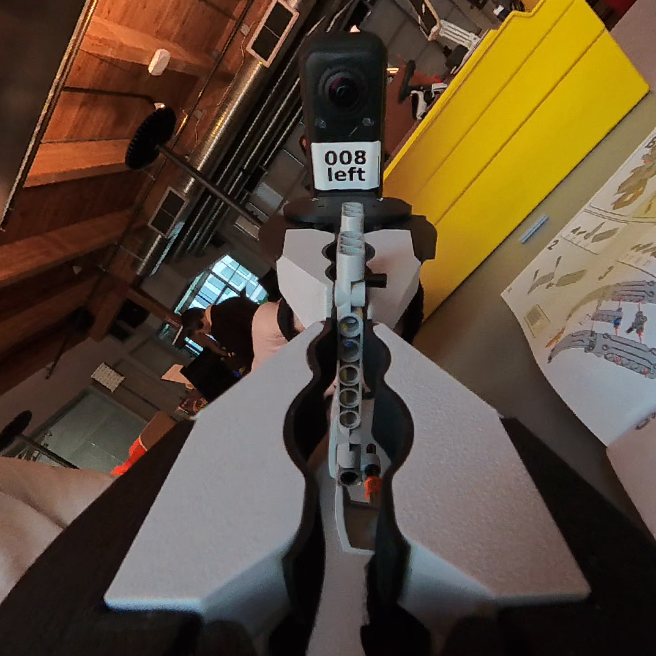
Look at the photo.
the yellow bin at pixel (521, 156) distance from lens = 35.0 cm
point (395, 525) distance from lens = 7.1 cm
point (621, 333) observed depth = 15.6 cm
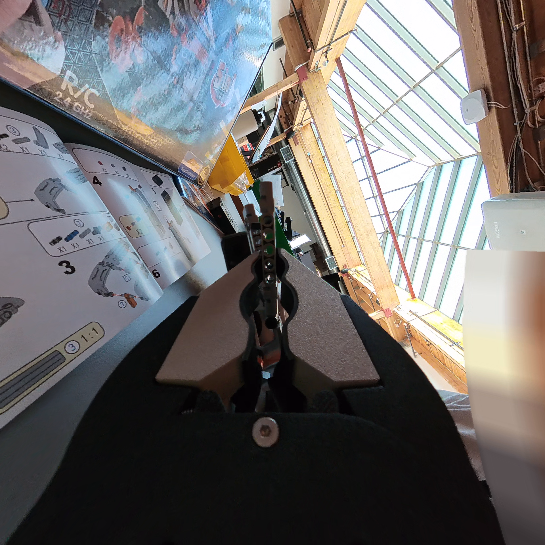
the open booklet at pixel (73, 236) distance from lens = 12.3 cm
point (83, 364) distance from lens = 11.5 cm
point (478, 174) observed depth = 468.7 cm
